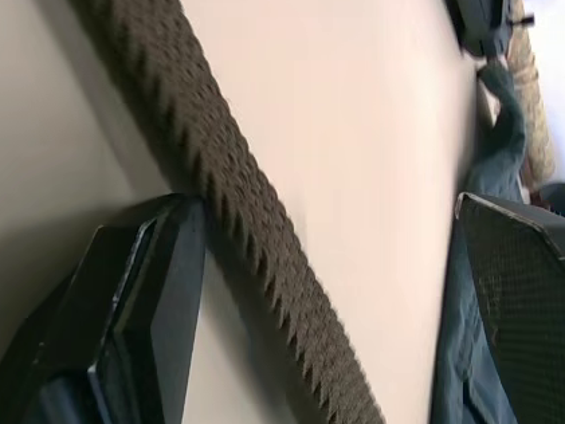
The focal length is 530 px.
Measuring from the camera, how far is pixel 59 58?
81mm

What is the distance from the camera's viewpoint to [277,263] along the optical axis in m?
0.10

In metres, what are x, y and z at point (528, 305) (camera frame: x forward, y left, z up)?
(0.073, -0.034, -0.013)

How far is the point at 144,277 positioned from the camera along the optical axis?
66mm

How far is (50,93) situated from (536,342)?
0.08m

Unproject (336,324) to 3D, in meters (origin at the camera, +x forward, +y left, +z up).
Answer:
(0.120, -0.012, -0.026)

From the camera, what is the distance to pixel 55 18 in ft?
0.26

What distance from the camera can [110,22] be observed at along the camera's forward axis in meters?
0.08

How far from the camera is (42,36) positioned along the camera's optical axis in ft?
0.26

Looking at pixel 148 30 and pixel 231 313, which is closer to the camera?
pixel 148 30

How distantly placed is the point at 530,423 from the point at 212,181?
6.0 cm

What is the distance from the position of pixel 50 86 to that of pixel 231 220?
0.04 metres

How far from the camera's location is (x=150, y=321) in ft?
0.20

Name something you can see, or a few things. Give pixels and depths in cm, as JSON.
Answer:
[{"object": "strap", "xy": [167, 63], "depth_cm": 8.1}]

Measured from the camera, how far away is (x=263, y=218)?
0.10 meters

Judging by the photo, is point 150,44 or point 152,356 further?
point 150,44

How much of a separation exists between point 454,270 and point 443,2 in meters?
0.18

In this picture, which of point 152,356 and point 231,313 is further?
point 231,313
